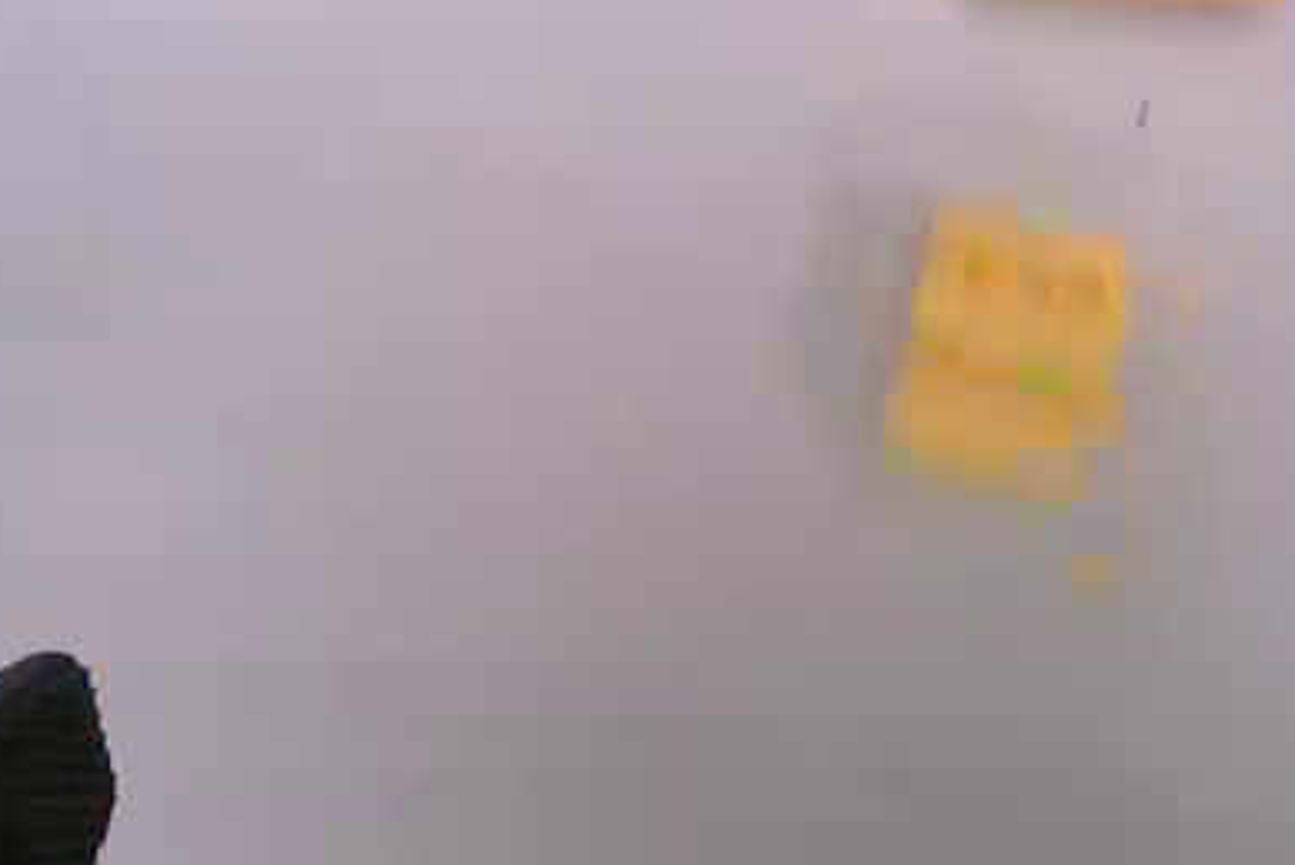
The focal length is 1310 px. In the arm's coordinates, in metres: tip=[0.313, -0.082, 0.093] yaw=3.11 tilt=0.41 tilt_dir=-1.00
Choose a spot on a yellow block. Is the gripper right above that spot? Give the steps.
Yellow block: at (1006, 352)
Where the gripper would land: (910, 364)
Error right in the image ~ 0.015 m
Error up in the image ~ 0.003 m
Image right, in the arm's axes = (cos(yaw), sin(yaw)) = (cos(3.11), sin(3.11)) = (-1.000, 0.032)
Image up, in the arm's axes = (-sin(yaw), cos(yaw)) = (-0.032, -1.000)
Move = error right * image right + error up * image up = 0.015 * (-1.000, 0.032) + 0.003 * (-0.032, -1.000) = (-0.015, -0.003) m
Goal = tip + move = (0.313, -0.082) + (-0.015, -0.003) = (0.298, -0.085) m
Length of the move = sqrt((-0.015)**2 + (-0.003)**2) = 0.015 m
Lined up (within 0.02 m)? 0.015 < 0.02, so yes
